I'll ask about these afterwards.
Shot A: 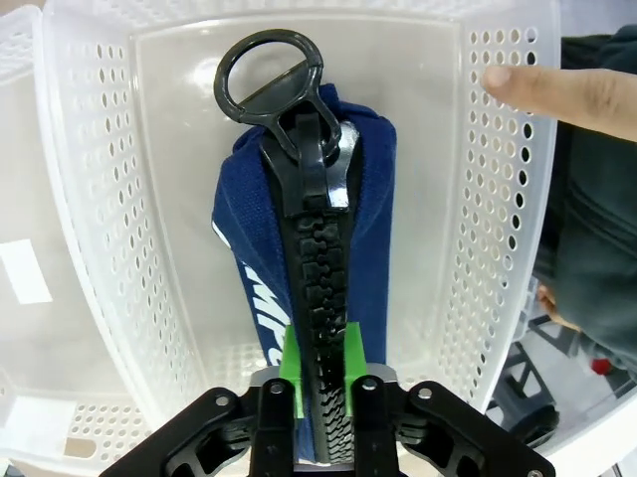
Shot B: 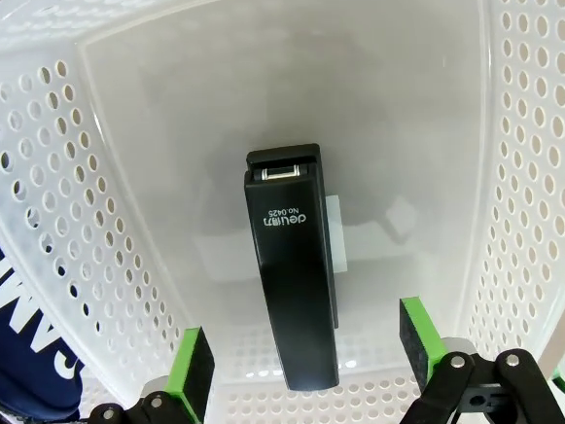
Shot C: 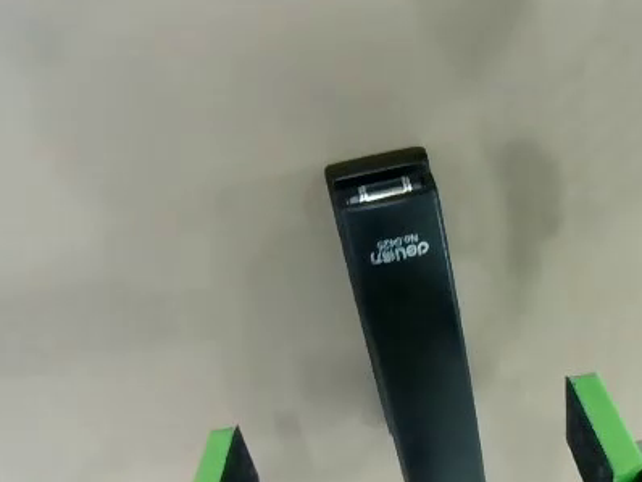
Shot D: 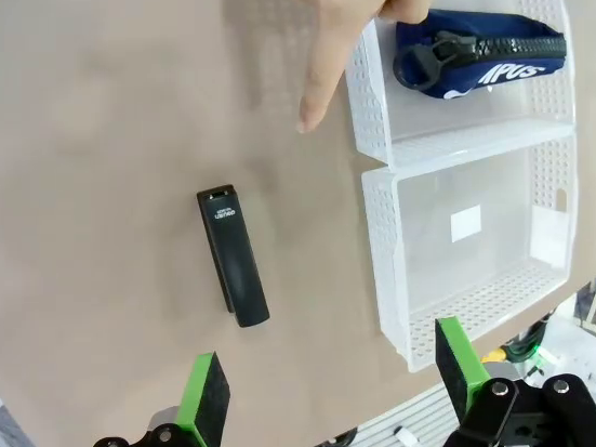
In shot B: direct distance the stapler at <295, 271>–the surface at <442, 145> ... 9 centimeters
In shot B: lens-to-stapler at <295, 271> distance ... 14 centimeters
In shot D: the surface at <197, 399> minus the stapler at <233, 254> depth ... -20 centimeters
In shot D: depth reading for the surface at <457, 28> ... 29 centimeters
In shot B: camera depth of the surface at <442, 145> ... 15 centimeters
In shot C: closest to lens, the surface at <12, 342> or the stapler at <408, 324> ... the stapler at <408, 324>
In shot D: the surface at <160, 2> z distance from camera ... 28 centimeters
